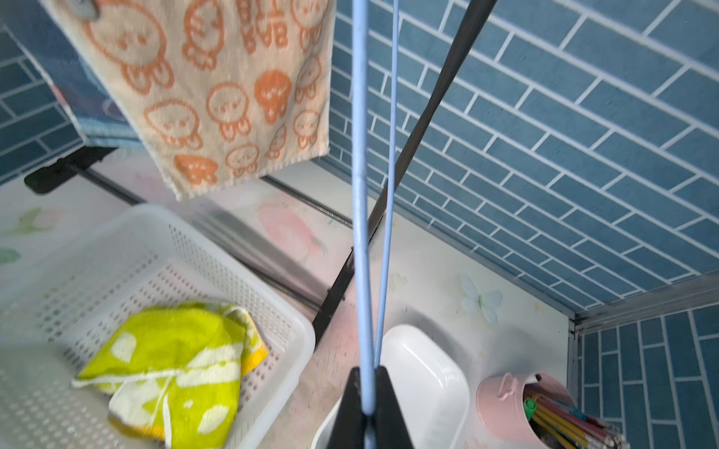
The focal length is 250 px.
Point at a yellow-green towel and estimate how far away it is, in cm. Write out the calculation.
Pixel: (176, 359)
Edge pixels: (113, 334), (238, 396)
Apparent size = √((238 − 113)² + (396 − 334)²) = 140 px
Physical size ≈ 19.4 cm
Depth = focal length × physical size / apparent size = 250 × 19.4 / 140 = 34.6 cm
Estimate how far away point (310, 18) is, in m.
0.28
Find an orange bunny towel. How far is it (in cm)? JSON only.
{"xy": [213, 72], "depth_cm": 26.6}
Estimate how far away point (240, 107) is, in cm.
30.9
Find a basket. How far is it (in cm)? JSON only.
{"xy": [143, 262], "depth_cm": 41.7}
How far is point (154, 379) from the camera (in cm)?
33.9
